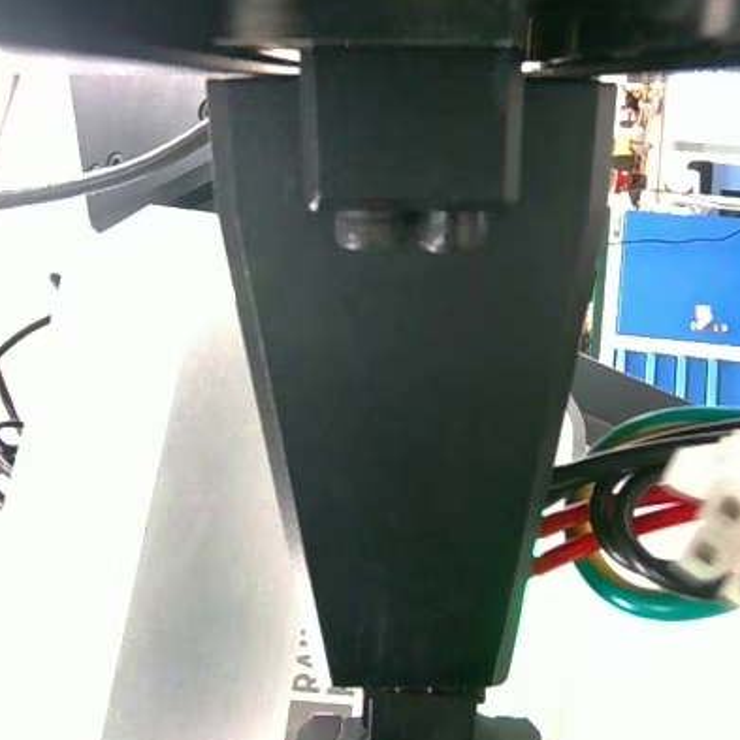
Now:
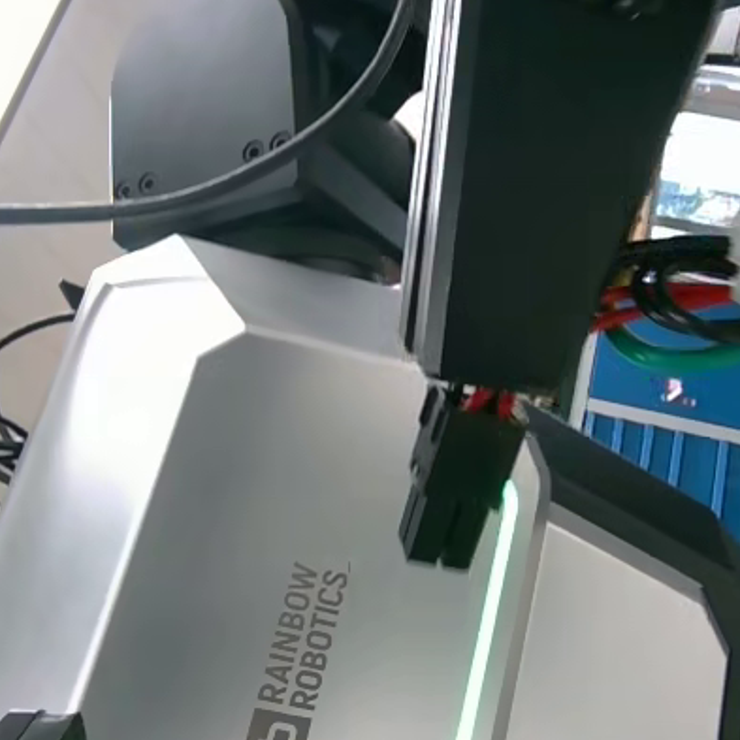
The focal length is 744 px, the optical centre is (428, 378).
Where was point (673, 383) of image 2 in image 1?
[702, 310]
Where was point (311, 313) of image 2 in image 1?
hidden
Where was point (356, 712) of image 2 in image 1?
hidden
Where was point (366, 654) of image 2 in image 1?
hidden
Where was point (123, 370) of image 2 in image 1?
[109, 371]
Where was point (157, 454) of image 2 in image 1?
[153, 458]
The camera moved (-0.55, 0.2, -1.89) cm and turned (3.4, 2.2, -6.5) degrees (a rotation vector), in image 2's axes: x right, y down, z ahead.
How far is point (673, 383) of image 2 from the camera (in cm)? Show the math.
Same point in image 1: (702, 310)
Lens distortion: small
Corrected for the turn = (702, 310) rotated by (-3.4, -2.2, 6.5) degrees = (673, 384)
Shift in y = 384 - 383 = 1 px, too small to triangulate
Depth by eye: about 256.2 cm
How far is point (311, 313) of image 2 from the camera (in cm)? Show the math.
Same point in image 1: hidden, so can't triangulate
Depth by eye: about 24.0 cm
